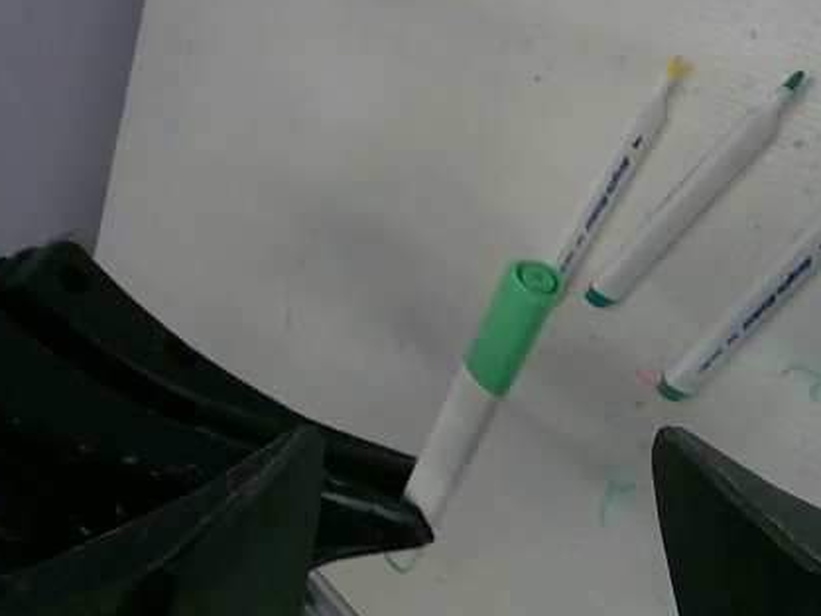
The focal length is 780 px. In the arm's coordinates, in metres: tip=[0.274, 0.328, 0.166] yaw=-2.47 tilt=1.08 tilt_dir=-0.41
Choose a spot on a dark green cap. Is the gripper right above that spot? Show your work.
Dark green cap: pixel (524, 298)
Going straight down, the gripper lands at: (784, 375)
Gap right in the image ≈ 0.005 m (as if seen from straight overhead; perspective puts the point's pixel left of the landing spot)
Gap up in the image ≈ 0.022 m
Image right, in the arm's axes = (cos(yaw), sin(yaw)) = (cos(-2.47), sin(-2.47)) = (-0.783, -0.622)
Image up, in the arm's axes = (-sin(yaw), cos(yaw)) = (0.622, -0.783)
Move = gap right × image right + gap up × image up = 0.005 × (-0.783, -0.622) + 0.022 × (0.622, -0.783) = (0.010, -0.020) m
Goal = tip + move = (0.274, 0.328) + (0.010, -0.020) = (0.284, 0.308) m
Distance to move = √(0.010² + (-0.020)²) = 0.022 m
Lined up (within 0.02 m)? 0.022 ≥ 0.02, so no
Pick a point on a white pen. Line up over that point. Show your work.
White pen: pixel (751, 130)
Going straight down, the gripper lands at: (784, 375)
Gap right in the image ≈ -0.007 m
Gap up in the image ≈ 0.084 m
Image right, in the arm's axes = (cos(yaw), sin(yaw)) = (cos(-2.47), sin(-2.47)) = (-0.783, -0.622)
Image up, in the arm's axes = (-sin(yaw), cos(yaw)) = (0.622, -0.783)
Move = gap right × image right + gap up × image up = -0.007 × (-0.783, -0.622) + 0.084 × (0.622, -0.783) = (0.058, -0.061) m
Goal = tip + move = (0.274, 0.328) + (0.058, -0.061) = (0.332, 0.267) m
Distance to move = √(0.058² + (-0.061)²) = 0.084 m
Lined up before the move (within 0.02 m)? 0.084 ≥ 0.02, so no
